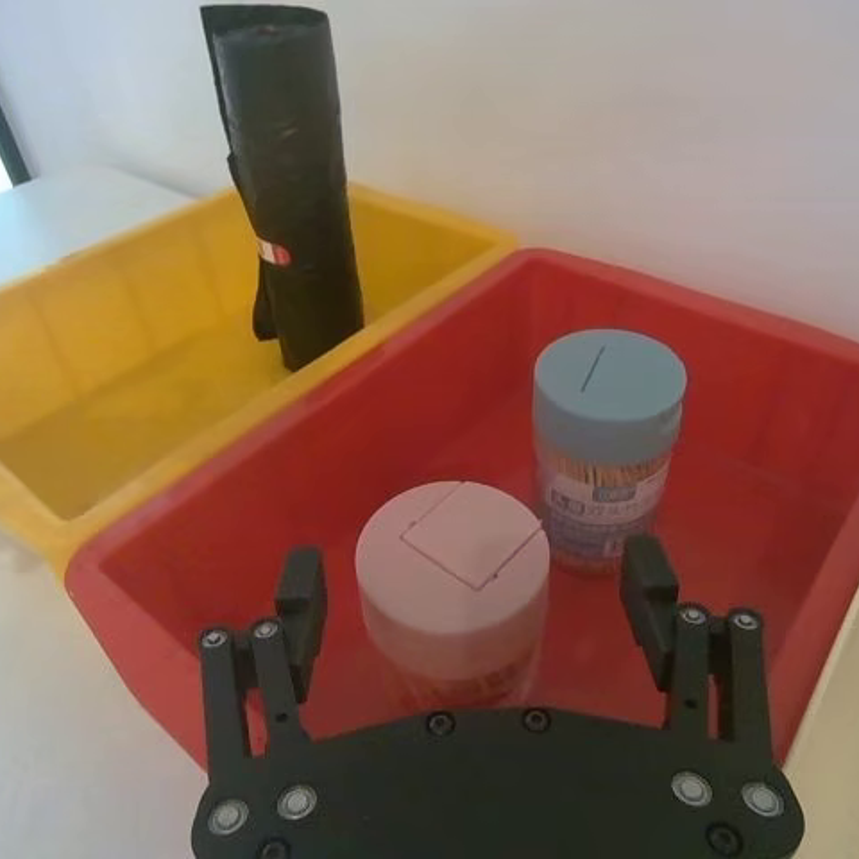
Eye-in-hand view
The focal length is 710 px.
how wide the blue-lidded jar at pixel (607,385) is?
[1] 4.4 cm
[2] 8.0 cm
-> 1
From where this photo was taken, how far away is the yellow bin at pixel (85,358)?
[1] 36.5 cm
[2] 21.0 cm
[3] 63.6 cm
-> 1
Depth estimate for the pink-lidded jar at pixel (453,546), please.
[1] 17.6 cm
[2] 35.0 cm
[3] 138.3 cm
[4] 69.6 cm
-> 1
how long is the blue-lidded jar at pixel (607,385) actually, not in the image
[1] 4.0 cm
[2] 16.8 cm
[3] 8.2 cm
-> 3
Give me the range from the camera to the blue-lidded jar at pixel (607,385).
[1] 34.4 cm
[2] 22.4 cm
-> 2
